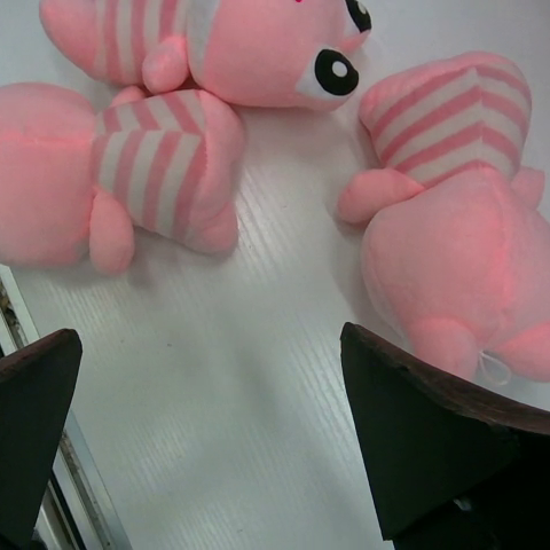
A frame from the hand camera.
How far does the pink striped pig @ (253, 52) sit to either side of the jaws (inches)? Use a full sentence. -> The off-center distance of the pink striped pig @ (253, 52) from the gripper centerline is 0.9 inches to the right.
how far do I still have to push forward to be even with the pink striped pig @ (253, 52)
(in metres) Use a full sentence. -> Moving straight along its axis, the tool tip reaches the level of the pink striped pig @ (253, 52) after 0.173 metres.
